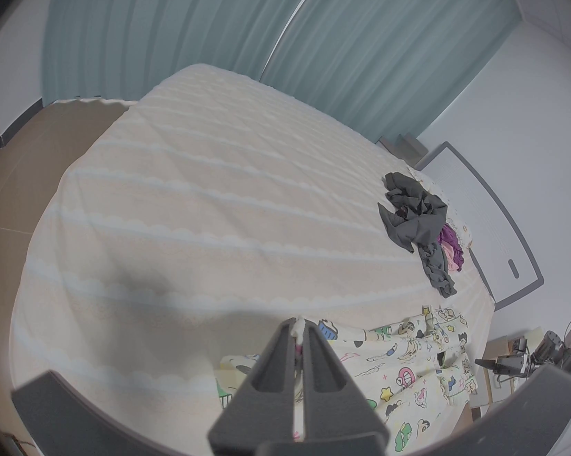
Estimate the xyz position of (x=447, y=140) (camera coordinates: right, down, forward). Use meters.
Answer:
(1.537, -0.858, 1.211)

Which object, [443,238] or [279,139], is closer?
[279,139]

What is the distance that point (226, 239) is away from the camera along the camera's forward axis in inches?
8.58

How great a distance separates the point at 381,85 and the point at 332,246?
5.036 feet

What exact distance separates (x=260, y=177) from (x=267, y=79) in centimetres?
108.9

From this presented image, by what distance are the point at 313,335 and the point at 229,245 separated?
0.546ft

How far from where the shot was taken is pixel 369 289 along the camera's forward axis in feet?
0.917

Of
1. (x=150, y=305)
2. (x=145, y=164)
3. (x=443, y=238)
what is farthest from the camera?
(x=443, y=238)

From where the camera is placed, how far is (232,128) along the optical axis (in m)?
0.374

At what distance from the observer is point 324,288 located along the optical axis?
0.790 ft

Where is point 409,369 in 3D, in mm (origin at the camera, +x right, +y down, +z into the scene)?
(189, 221, 193)

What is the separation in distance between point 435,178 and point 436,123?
0.635 m

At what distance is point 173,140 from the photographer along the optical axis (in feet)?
0.898

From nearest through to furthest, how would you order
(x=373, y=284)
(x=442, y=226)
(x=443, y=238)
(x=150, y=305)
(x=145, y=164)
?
(x=150, y=305), (x=145, y=164), (x=373, y=284), (x=442, y=226), (x=443, y=238)

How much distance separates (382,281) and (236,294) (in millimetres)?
270

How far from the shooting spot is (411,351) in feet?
0.665

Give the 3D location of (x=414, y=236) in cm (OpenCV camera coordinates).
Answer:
(37.2, 2.5, 44.3)

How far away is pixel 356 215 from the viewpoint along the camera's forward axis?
397mm

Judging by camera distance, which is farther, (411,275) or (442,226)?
(442,226)

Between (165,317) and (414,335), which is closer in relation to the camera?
(165,317)

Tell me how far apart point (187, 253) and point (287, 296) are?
12.7 centimetres

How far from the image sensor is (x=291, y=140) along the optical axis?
0.472 m

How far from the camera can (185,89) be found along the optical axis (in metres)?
0.409
